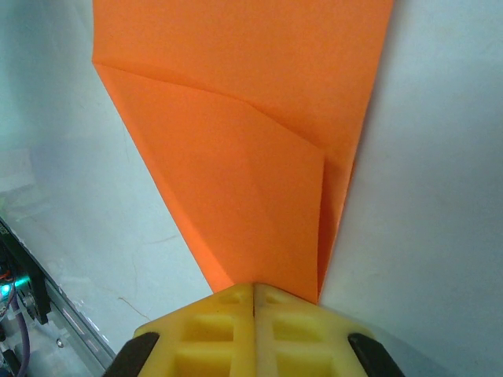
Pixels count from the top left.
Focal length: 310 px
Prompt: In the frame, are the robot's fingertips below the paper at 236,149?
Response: yes

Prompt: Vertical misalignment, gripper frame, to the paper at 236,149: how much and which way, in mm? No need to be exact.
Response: 45 mm up

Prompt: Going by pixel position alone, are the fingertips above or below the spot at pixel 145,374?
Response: above

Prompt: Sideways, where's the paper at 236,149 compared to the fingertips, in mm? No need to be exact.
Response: 5 mm to the left

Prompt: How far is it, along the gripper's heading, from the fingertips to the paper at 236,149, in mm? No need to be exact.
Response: 7 mm

